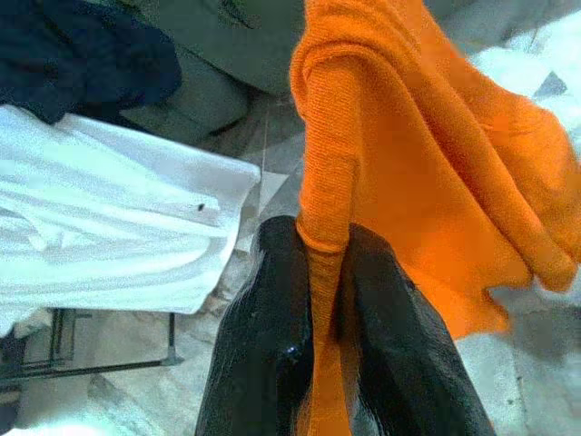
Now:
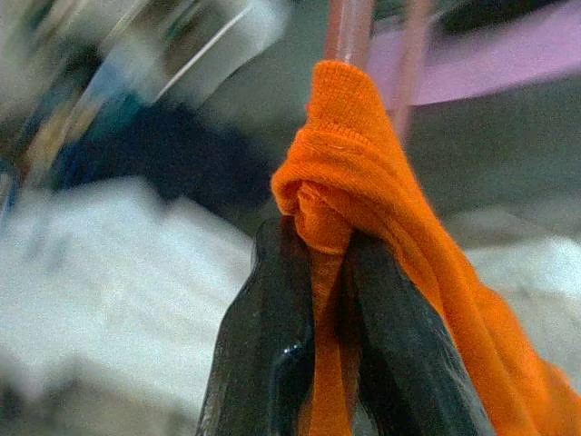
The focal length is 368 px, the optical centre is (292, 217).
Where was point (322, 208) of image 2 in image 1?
moved
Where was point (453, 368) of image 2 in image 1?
on the gripper
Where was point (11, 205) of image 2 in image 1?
out of view
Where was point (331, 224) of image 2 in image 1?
moved
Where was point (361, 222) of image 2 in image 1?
moved
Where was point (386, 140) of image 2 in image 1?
moved
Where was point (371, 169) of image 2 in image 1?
moved
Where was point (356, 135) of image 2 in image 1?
moved
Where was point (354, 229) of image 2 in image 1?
moved
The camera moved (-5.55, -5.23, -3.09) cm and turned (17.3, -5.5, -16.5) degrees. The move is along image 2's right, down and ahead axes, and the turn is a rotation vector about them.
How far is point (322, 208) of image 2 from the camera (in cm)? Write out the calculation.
In image 1: it moved, so can't triangulate
Depth: about 7.4 cm
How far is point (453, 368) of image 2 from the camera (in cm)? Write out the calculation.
In image 1: it moves with the camera, so can't triangulate
Depth: about 5.7 cm
